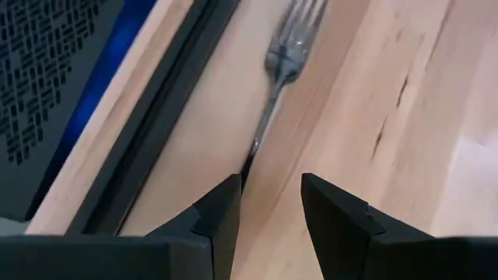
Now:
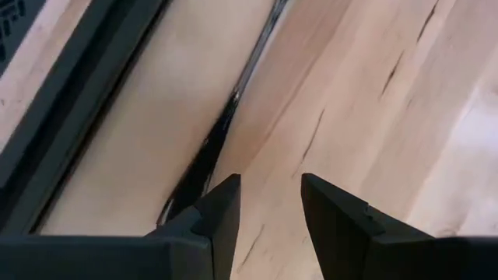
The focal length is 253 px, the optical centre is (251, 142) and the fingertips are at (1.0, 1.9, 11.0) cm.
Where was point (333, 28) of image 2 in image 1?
[320, 109]
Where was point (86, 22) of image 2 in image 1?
[125, 131]
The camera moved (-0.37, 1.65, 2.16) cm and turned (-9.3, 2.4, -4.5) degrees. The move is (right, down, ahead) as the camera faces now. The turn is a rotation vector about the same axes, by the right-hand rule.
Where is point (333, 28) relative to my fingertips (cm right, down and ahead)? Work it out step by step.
In image 1: (320, 109)
Lens distortion: small
With the camera's turn undone = (320, 109) rotated by (9.3, -2.4, 4.5) degrees = (315, 72)
Disparity in y = 72 - 28 = 44 px
Pixels from centre = 72 - 142 = -70 px
Depth = (focal length * move down - pixels from centre * move ahead) / disparity = (253 * 1.65 - (-70) * 2.16) / 44 = (417.45 - (-151.2)) / 44 = 568.65 / 44 = 12.9 cm
Right of the camera = (x - centre x) * depth / focal length = (333 - 251) * 12.9 / 253 = 4.2 cm
Down from the camera = (y - centre y) * depth / focal length = (28 - 142) * 12.9 / 253 = -5.8 cm
Offset = (right, down, depth) - fingertips = (4.2, -5.8, 12.9) - (1.0, 1.9, 11.0) = (3.2, -7.7, 1.9) cm
Between the fingers? no
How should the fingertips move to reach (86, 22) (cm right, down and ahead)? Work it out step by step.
In image 1: (125, 131)
Lens distortion: small
With the camera's turn undone = (125, 131) rotated by (9.3, -2.4, 4.5) degrees = (111, 78)
Disparity in y = 78 - 22 = 56 px
Pixels from centre = 78 - 142 = -64 px
Depth = (focal length * move down - pixels from centre * move ahead) / disparity = (253 * 1.65 - (-64) * 2.16) / 56 = (417.45 - (-138.24)) / 56 = 555.69 / 56 = 9.9 cm
Right of the camera = (x - centre x) * depth / focal length = (86 - 251) * 9.9 / 253 = -6.5 cm
Down from the camera = (y - centre y) * depth / focal length = (22 - 142) * 9.9 / 253 = -4.7 cm
Offset = (right, down, depth) - fingertips = (-6.5, -4.7, 9.9) - (1.0, 1.9, 11.0) = (-7.5, -6.6, -1.1) cm
Between the fingers? no
